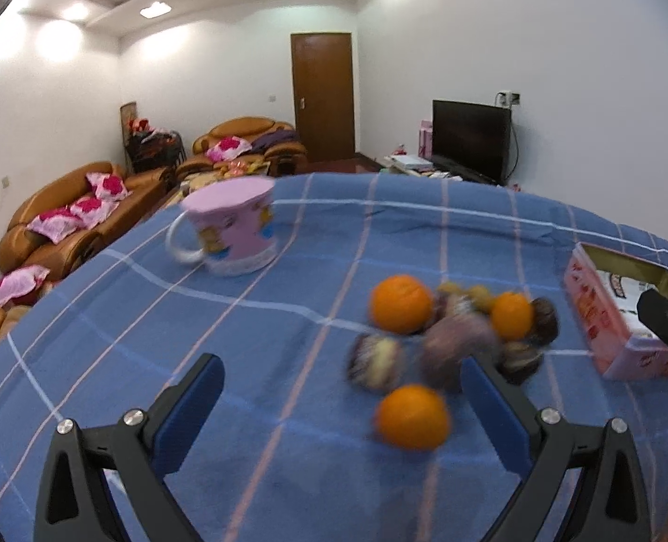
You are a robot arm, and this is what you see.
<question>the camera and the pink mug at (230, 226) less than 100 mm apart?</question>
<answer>No</answer>
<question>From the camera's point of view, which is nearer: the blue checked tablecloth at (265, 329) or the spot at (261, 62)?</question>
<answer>blue checked tablecloth at (265, 329)</answer>
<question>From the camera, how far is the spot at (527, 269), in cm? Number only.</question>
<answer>26.5</answer>
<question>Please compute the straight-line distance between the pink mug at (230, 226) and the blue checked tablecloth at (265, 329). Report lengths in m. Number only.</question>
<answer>0.109</answer>
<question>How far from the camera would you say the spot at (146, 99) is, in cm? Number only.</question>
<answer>298.5</answer>
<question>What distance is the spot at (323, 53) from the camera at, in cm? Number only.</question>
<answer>330.1</answer>
